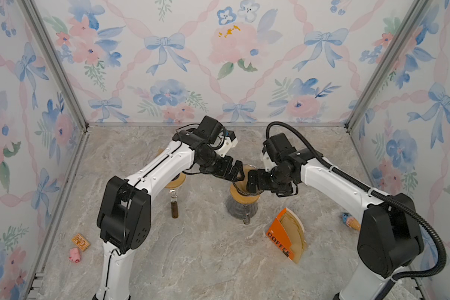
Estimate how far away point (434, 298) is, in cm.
83.5
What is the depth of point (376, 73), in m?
1.069
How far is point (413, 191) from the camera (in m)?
0.916
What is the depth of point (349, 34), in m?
0.970
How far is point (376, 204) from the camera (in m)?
0.499
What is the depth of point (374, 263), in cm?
50.5
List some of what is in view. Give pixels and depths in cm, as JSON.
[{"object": "orange coffee filter pack", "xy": [287, 233], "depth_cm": 86.5}]
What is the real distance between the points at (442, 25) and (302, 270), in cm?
83.6
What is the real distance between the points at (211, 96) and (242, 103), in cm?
13.8
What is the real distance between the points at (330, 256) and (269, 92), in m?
0.654
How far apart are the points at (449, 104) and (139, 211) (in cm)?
89.0
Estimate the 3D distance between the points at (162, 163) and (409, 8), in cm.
94.3
